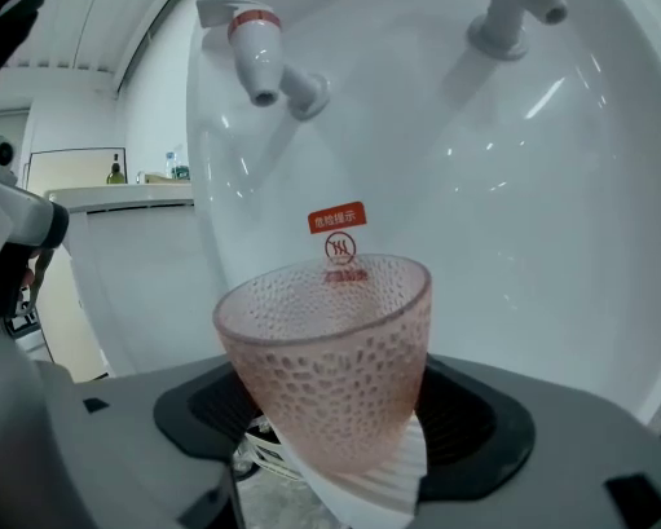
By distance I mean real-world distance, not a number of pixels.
The Euclidean distance from point (188, 207) to point (361, 391) measures 65.5 cm.
Of point (188, 207) and point (334, 427), the one sitting further away is point (188, 207).
Judging by eye, point (338, 431) is 5.5 cm from the camera.
The distance between the lens and point (198, 287) is 53.7 cm.
The distance of point (171, 157) from point (155, 298) is about 52.6 cm.
